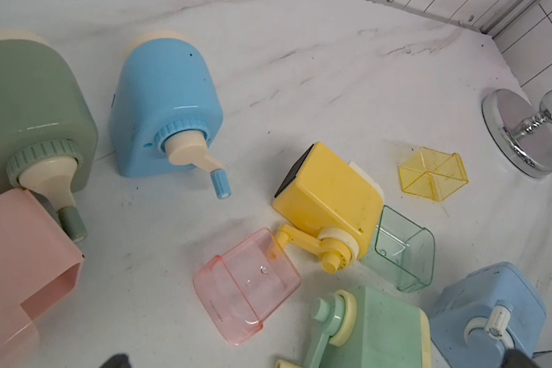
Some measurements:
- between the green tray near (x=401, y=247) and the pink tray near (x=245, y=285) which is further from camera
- The green tray.
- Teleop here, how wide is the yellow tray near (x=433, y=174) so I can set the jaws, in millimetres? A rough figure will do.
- 73 millimetres.
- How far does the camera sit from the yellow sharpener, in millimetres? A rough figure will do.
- 324 millimetres.
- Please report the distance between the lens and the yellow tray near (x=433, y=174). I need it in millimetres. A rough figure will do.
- 424 millimetres.
